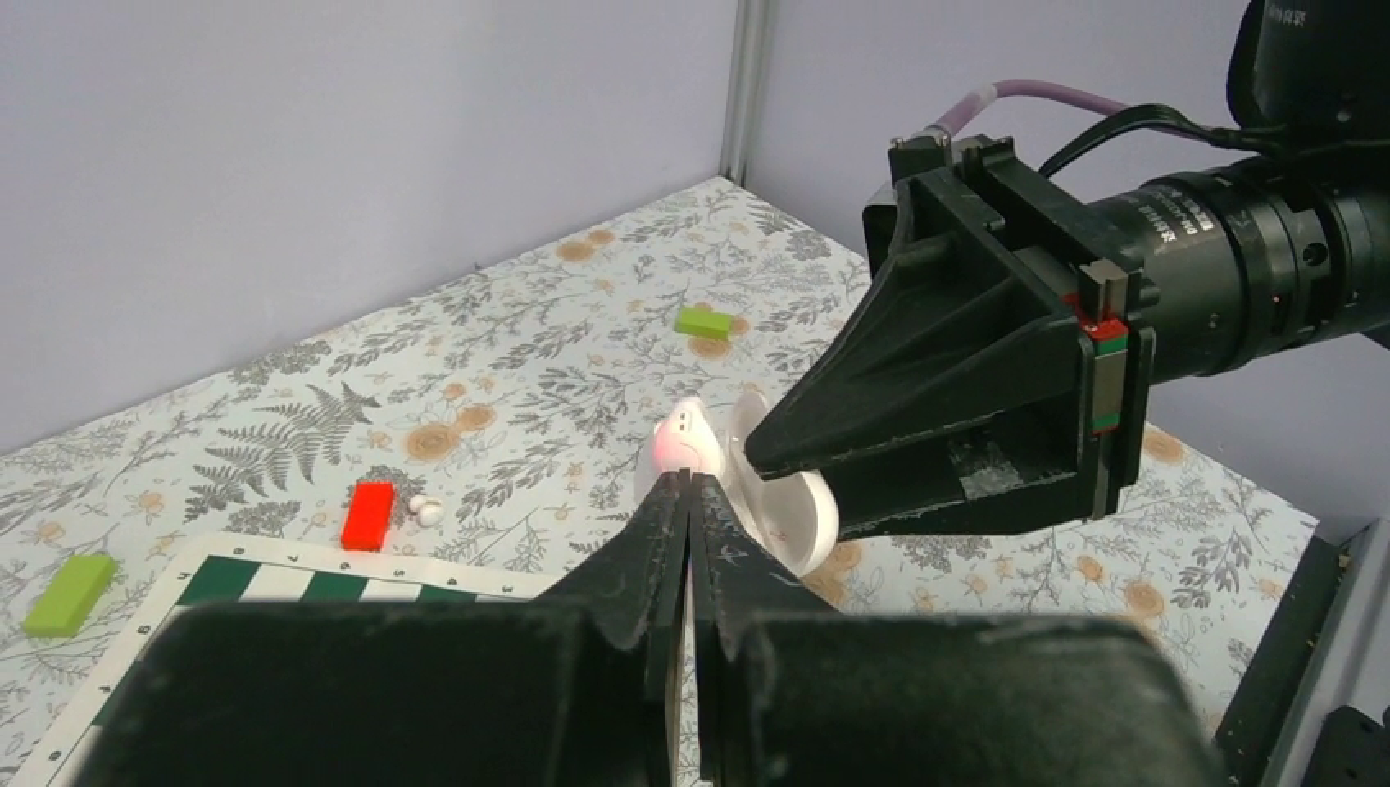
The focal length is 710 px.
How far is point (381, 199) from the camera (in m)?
0.61
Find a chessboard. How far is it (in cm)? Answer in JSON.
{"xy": [228, 566], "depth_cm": 46.5}
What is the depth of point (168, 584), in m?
0.45
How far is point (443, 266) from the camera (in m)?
0.70
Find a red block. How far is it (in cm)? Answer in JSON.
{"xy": [374, 495], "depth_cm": 50.1}
